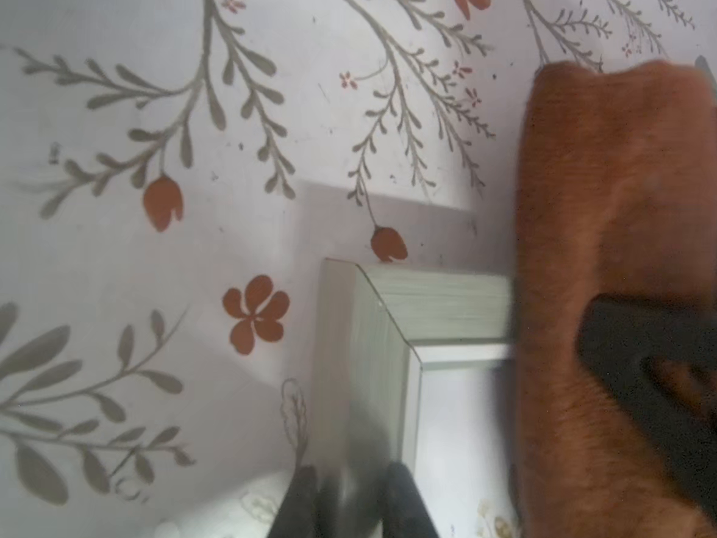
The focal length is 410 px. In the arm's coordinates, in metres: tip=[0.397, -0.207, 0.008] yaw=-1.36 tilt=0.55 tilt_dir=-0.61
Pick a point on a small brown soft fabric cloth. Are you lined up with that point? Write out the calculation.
Small brown soft fabric cloth: at (630, 143)
Spot straight below the gripper: (350, 469)
Offset right in the picture ≈ 0.064 m
Offset up in the picture ≈ 0.074 m
Picture right, in the arm's axes = (cos(yaw), sin(yaw)) = (cos(-1.36), sin(-1.36)) = (0.209, -0.978)
Picture up, in the arm's axes = (-sin(yaw), cos(yaw)) = (0.978, 0.209)
Move = offset right × picture right + offset up × picture up = 0.064 × (0.209, -0.978) + 0.074 × (0.978, 0.209) = (0.086, -0.047) m
Target = tip + move = (0.397, -0.207) + (0.086, -0.047) = (0.483, -0.254) m
Distance to move = √(0.086² + (-0.047)²) = 0.098 m
Lined up (within 0.02 m)? 0.098 ≥ 0.02, so no
